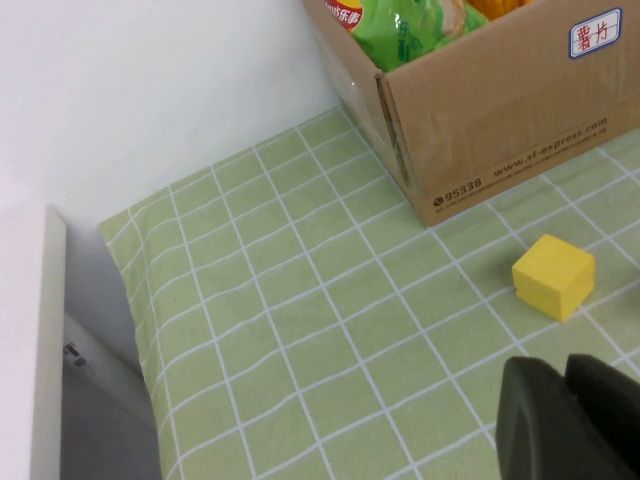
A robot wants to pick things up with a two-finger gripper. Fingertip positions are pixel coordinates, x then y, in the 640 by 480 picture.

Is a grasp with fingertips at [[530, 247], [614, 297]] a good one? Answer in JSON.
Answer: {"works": true}

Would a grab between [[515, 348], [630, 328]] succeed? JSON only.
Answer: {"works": false, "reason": "misses"}

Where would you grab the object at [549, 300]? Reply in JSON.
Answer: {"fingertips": [[499, 293], [605, 272]]}

